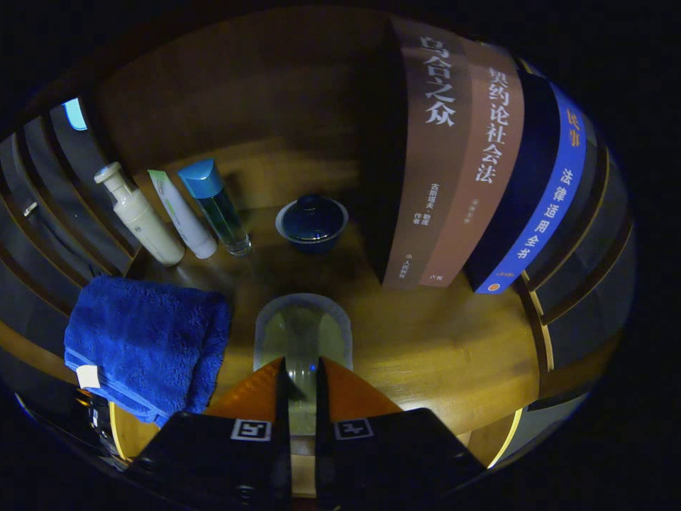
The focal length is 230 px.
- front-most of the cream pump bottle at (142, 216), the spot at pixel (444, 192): the spot at pixel (444, 192)
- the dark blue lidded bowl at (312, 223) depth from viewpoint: 0.227 metres
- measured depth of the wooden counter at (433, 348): 0.186 metres
